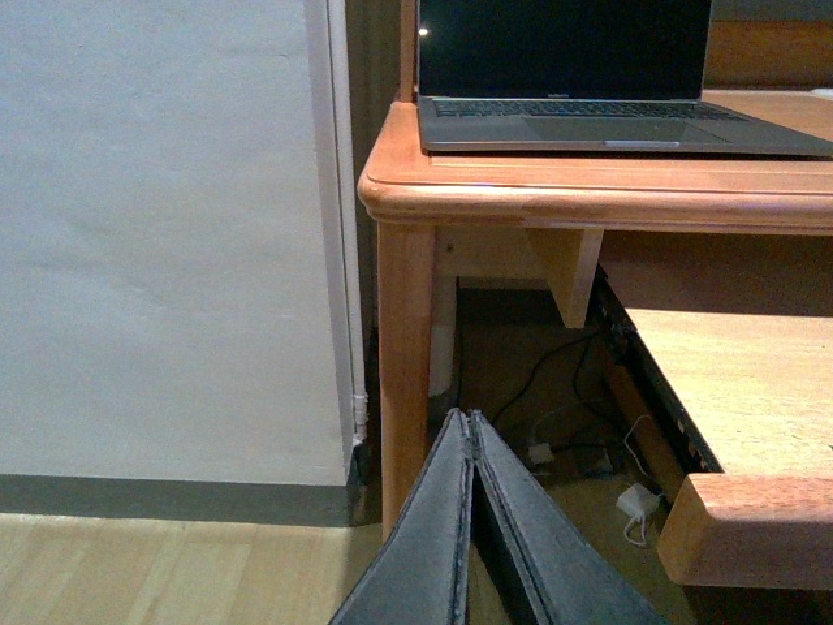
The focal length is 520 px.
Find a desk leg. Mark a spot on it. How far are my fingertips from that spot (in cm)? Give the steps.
Where the fingertips would meet: at (461, 429), depth: about 10.2 cm
Desk leg: at (405, 353), depth: about 39.1 cm
Forward = object depth - fingertip depth = 39.1 - 10.2 = 28.9 cm
Right of the fingertips: about -1.7 cm
Down from the fingertips: about 0.4 cm
Straight-line distance = sqrt(forward^2 + right^2 + down^2) = sqrt(28.9^2 + (-1.7)^2 + 0.4^2) = 29.0 cm
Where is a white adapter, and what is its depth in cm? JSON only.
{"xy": [638, 504], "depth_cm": 99.8}
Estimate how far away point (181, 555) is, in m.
0.903
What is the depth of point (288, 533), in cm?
94.6
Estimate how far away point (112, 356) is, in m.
0.753
